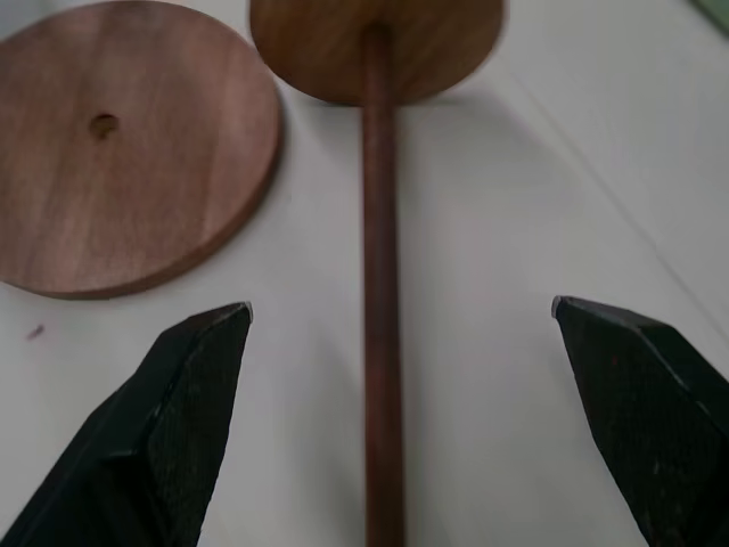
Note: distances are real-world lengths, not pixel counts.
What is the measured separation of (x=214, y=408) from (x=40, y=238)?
13.5 cm

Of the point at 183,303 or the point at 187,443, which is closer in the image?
the point at 187,443

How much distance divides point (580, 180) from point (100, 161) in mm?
204

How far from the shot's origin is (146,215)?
0.563ft

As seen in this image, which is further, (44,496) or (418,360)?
(418,360)

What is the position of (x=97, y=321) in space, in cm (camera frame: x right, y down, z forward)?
(-9.8, 1.8, 16.7)

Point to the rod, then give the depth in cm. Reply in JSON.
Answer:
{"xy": [382, 227], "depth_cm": 14.3}

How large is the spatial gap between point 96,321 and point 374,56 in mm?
140

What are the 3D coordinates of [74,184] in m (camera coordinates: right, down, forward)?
(-0.112, -0.035, 0.175)

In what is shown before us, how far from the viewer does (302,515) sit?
0.445 ft

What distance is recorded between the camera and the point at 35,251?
165 mm

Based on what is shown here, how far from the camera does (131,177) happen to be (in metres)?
0.177

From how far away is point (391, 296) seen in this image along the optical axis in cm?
13.6

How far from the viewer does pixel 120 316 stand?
6.60 inches

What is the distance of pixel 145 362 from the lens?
6.9cm

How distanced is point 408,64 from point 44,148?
0.150m

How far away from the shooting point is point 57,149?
0.591 feet

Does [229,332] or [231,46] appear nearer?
[229,332]
